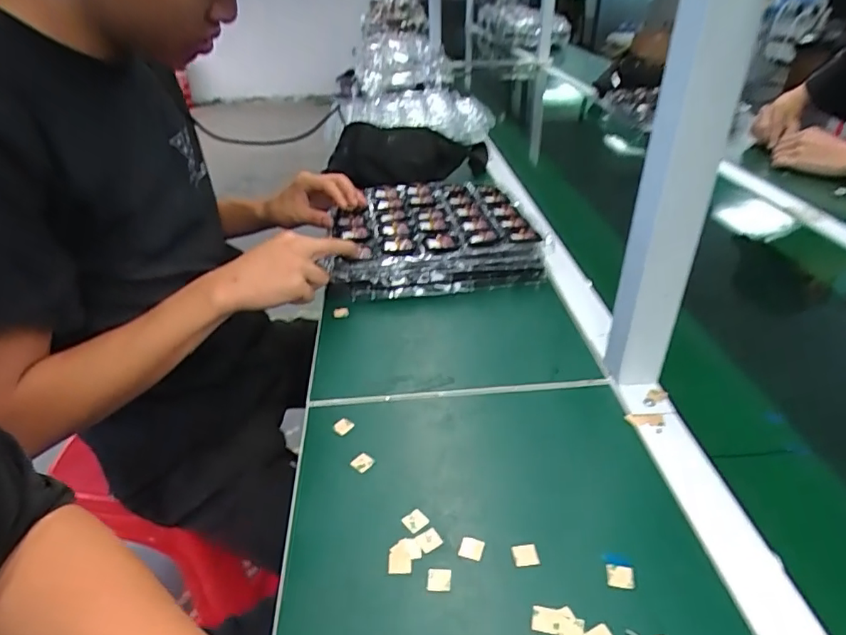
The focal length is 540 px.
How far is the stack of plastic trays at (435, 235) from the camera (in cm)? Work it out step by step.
Opposite edges: (325, 263), (542, 246)
Actual span ≈ 31.4 cm
Span in the image = √((542 − 325)² + (263 − 246)²) = 218 px
Distance from the camera = focal length × actual span / span in the image = 540 × 31.4 / 218 = 77.8 cm
